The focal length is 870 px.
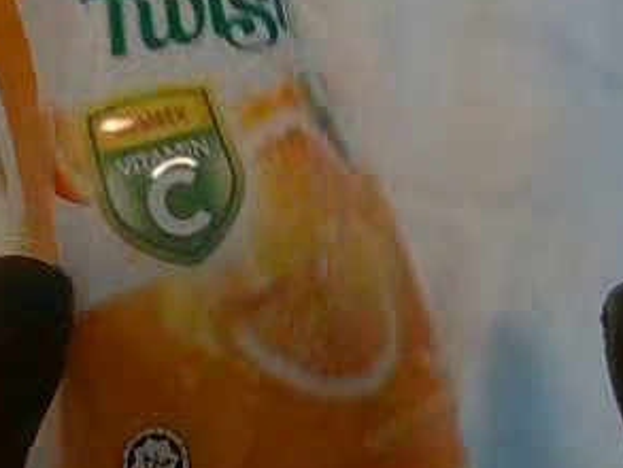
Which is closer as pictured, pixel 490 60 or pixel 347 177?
pixel 347 177

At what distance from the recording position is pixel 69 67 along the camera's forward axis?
11.2 cm

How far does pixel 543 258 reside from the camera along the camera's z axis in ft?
0.553

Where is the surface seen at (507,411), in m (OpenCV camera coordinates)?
(0.036, 0.033, 0.161)

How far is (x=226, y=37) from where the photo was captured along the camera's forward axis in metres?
0.113

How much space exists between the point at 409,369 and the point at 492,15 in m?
0.093

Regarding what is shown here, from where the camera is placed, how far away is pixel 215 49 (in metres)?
0.112

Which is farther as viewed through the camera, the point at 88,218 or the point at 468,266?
the point at 468,266

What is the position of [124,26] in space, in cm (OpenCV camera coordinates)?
(-2.5, -2.7, 11.1)

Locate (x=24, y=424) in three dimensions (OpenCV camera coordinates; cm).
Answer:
(-3.0, 2.0, 9.0)

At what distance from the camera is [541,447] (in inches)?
6.30

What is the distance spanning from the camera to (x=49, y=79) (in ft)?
0.368

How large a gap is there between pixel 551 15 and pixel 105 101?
0.107 m

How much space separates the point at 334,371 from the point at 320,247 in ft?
0.051

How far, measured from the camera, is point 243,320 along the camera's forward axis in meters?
0.106

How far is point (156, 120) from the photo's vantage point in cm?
11.0

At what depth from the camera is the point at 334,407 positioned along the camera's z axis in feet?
0.350

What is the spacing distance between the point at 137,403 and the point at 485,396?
0.078m

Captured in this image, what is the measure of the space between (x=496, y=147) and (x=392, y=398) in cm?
7.8

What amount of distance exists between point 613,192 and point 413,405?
0.083 m

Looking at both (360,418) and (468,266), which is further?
(468,266)
